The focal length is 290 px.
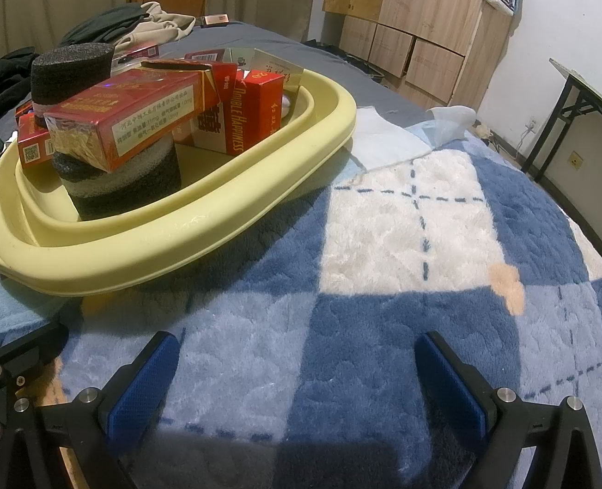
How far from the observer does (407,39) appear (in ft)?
4.420

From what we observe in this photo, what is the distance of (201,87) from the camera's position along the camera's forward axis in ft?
0.451

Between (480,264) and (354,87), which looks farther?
(354,87)

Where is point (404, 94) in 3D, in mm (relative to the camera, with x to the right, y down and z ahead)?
(665, -960, 1590)

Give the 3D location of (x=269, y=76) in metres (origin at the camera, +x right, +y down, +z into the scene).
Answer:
(-0.019, -0.107, 0.161)

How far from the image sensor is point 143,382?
0.255ft

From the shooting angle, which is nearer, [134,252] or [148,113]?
[134,252]

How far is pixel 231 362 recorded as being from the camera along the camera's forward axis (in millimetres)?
108

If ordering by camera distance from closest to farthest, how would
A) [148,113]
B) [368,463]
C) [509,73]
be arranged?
[368,463], [148,113], [509,73]

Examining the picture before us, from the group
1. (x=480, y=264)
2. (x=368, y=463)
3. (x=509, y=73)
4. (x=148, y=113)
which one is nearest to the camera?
(x=368, y=463)

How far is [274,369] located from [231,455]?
0.040 m

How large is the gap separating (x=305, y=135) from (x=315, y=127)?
0.49 inches

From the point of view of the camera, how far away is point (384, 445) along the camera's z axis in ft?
0.295

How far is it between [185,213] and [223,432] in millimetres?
85

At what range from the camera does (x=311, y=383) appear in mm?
106

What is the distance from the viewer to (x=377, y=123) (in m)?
0.247

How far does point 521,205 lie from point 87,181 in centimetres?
30.9

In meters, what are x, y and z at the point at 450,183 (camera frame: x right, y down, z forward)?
(0.113, -0.046, 0.193)

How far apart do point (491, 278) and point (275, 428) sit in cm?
14.2

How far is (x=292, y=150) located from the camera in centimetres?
14.0

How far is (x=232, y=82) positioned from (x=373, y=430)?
0.193 m

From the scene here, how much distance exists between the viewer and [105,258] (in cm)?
8.6

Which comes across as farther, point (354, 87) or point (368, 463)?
point (354, 87)
